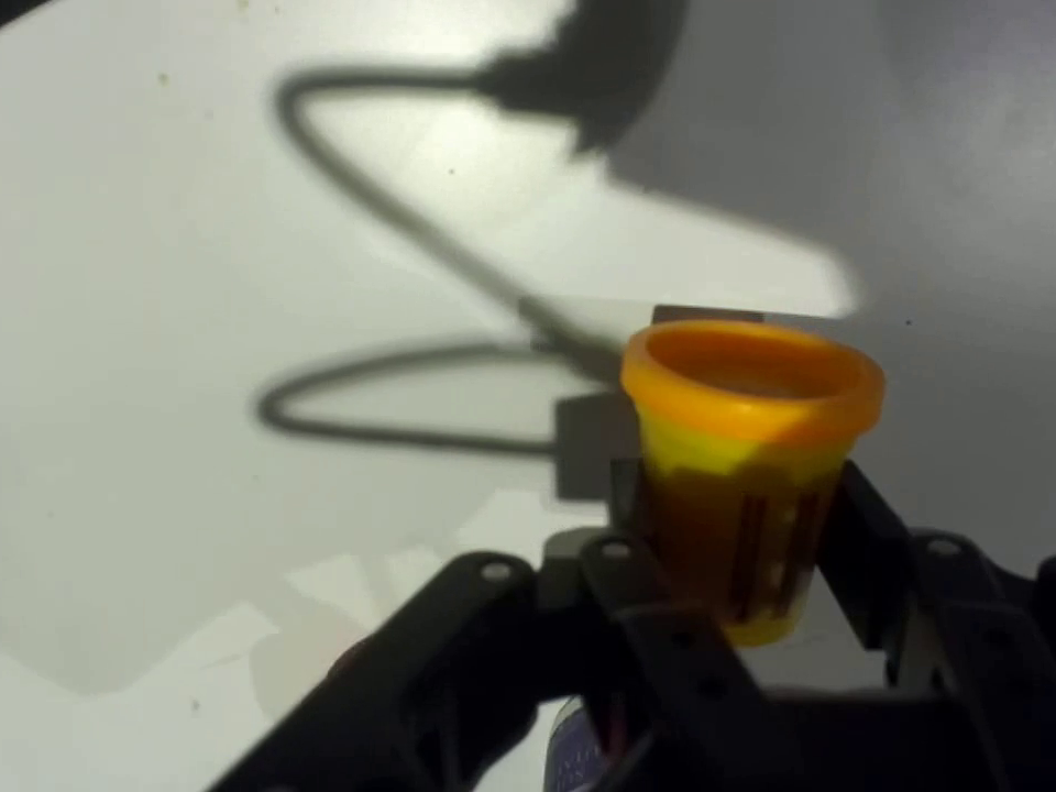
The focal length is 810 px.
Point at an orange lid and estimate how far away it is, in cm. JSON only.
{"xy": [800, 383], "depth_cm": 17.4}
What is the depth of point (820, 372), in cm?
17.0
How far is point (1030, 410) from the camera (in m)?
0.20
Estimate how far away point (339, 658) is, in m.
0.23
